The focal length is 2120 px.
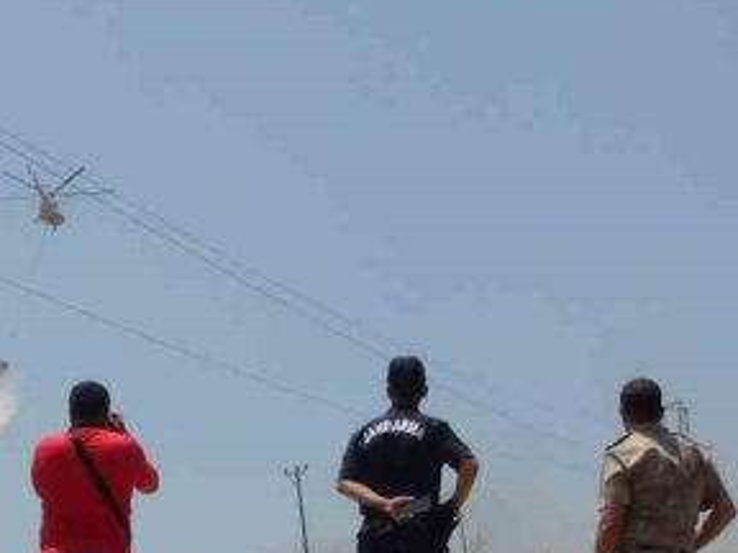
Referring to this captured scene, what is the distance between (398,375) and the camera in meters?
10.8

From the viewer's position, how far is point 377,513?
1042 cm

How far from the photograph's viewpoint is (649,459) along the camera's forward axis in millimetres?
10060

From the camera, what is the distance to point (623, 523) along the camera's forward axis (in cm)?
1008

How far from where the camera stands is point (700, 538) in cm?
1032

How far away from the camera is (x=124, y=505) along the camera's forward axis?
11.4 metres

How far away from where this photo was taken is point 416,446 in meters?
10.5

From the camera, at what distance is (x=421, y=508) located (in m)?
10.4

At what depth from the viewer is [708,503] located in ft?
34.1
